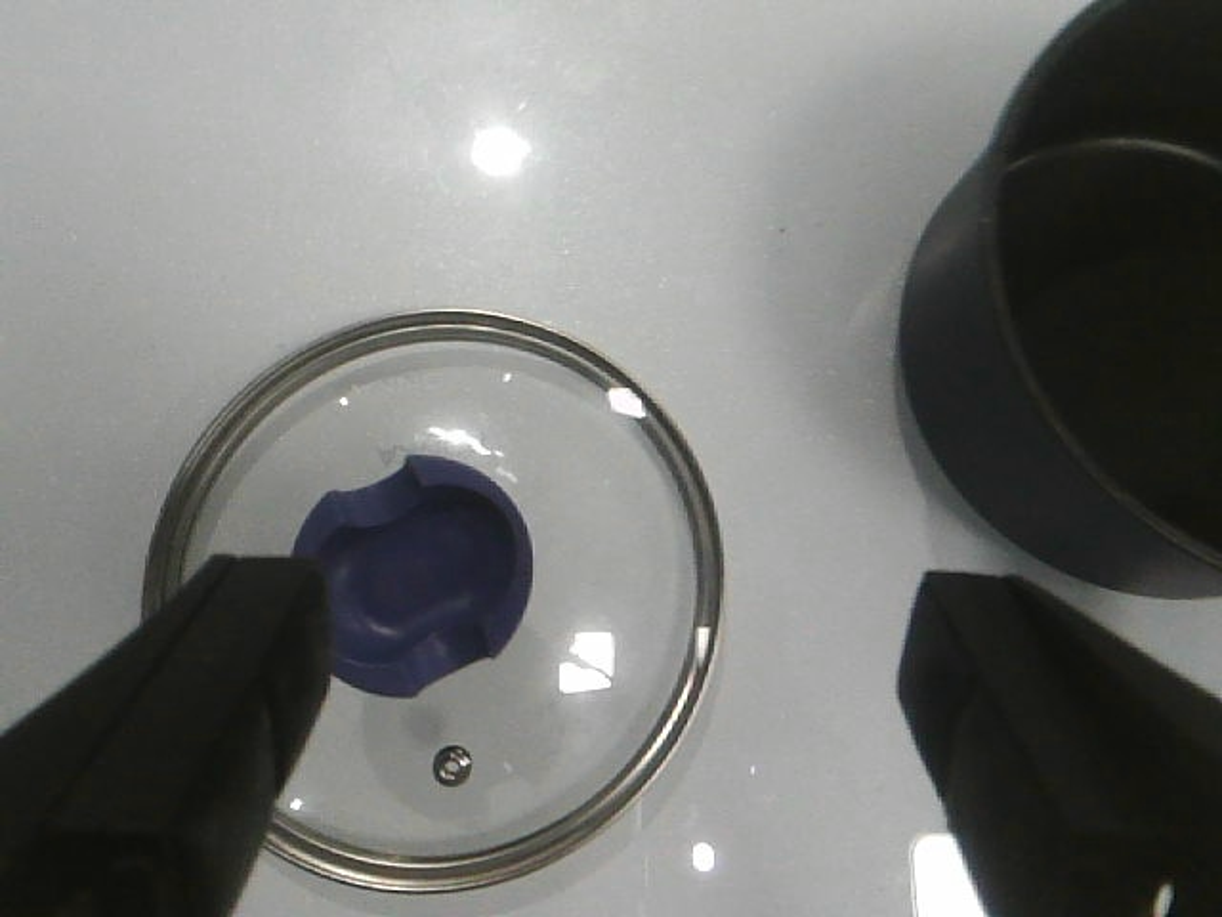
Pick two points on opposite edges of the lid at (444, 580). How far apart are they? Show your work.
Real span: about 16.9 cm
Opposite edges: (321, 343), (580, 841)
Apparent span = sqrt((580 - 321)^2 + (841 - 343)^2) = 561 px
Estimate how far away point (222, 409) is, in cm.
29.4
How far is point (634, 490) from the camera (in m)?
0.298
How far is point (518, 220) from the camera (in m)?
0.317
